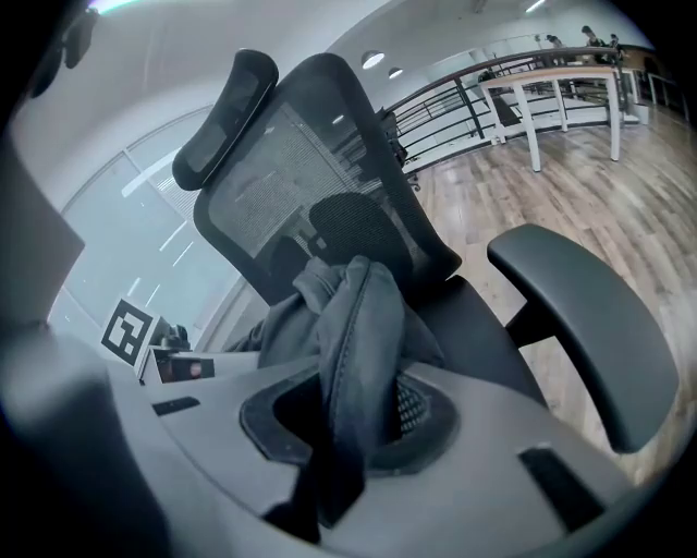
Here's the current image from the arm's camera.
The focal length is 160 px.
Prompt: From the camera, how far is pixel 382,242 in millimeters? Roughly is fine.
Response: about 309 millimeters

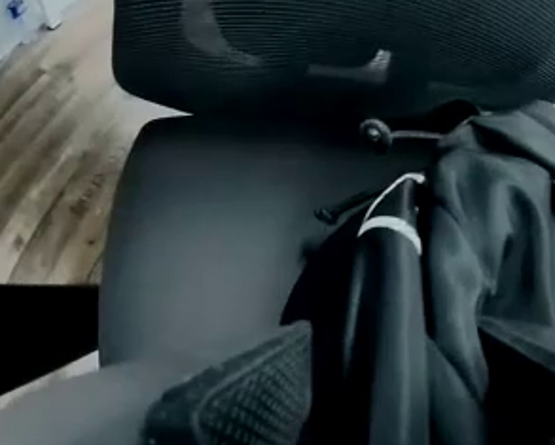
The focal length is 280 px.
Prompt: From the camera, how far is pixel 463,78 in millimeters? Roughly is fine.
Response: about 220 millimeters

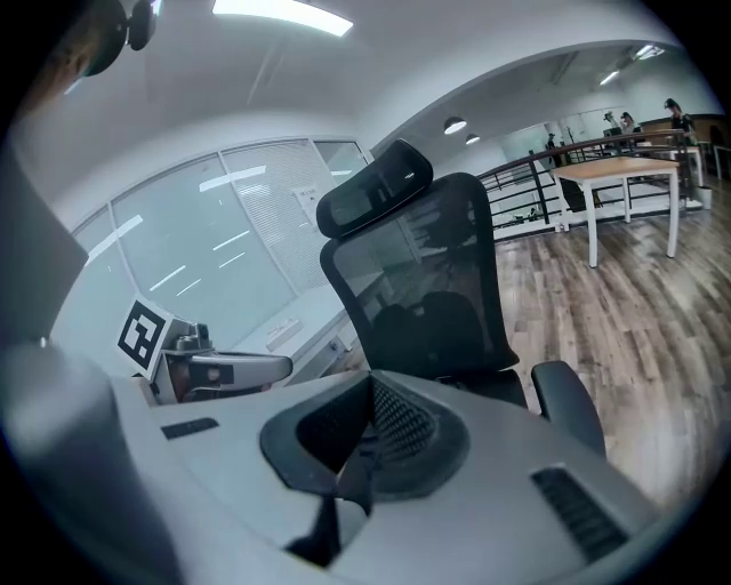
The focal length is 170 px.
Prompt: From the camera, how far is pixel 506,281 in millimeters? Roughly is fine.
Response: about 1347 millimeters

